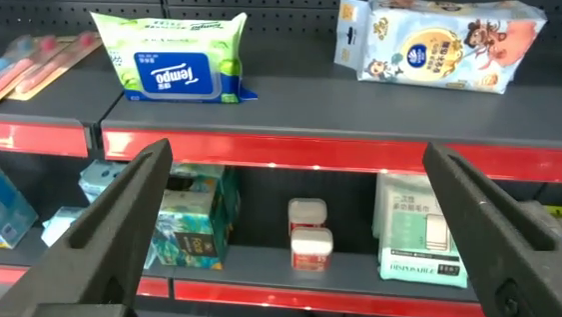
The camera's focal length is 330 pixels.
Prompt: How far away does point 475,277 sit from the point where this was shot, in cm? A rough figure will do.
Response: 10 cm.

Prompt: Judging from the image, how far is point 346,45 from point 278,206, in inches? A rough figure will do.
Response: 18 in.

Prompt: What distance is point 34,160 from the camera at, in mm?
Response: 834 mm.

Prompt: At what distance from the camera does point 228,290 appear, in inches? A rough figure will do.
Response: 28 in.

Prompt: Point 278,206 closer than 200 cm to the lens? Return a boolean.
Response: True

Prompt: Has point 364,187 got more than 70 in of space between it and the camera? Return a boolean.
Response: False

